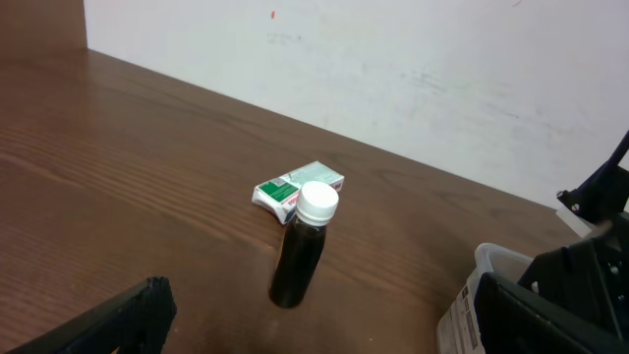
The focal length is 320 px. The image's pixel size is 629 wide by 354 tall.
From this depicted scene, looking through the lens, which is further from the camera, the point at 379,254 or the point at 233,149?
the point at 233,149

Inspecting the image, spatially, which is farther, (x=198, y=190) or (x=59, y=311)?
(x=198, y=190)

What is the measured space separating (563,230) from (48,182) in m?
0.746

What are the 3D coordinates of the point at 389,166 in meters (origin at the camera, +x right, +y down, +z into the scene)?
(0.128, -0.020, 0.566)

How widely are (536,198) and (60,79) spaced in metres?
0.858

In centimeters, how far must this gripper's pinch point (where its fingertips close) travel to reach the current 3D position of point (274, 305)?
19.9

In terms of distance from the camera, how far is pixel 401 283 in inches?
13.38

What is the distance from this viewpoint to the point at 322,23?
53.1 cm

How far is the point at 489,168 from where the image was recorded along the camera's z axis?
0.597m

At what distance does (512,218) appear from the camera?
533 millimetres

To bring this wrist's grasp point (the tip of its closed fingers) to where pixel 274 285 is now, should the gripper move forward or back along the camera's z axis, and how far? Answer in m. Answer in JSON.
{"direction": "forward", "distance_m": 0.177}

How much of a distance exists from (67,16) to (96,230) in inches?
20.26

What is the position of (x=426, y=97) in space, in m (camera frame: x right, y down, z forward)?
(0.191, -0.140, 0.558)

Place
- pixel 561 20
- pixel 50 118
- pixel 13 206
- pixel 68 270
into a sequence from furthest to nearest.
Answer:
pixel 561 20 > pixel 50 118 > pixel 13 206 > pixel 68 270

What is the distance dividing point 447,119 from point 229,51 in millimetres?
415

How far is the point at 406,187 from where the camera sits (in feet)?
1.708

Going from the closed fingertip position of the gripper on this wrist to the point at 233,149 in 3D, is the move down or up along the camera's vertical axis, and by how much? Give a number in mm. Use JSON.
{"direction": "up", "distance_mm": 75}

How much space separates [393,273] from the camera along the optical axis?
1.146 ft

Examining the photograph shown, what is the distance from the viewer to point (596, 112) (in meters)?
0.518

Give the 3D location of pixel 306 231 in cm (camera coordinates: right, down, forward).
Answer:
(-0.8, 4.0, 23.7)

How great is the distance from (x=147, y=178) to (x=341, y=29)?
1.247 ft

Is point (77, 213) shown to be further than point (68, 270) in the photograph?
Yes

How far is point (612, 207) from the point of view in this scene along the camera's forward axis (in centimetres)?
20.5

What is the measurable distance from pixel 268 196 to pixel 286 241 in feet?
0.371

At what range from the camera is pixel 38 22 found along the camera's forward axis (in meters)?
0.533

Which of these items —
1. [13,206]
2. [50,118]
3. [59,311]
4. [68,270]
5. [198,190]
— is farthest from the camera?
[50,118]

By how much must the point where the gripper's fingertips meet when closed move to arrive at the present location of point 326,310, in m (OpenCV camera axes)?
(0.010, 0.085, 0.192)
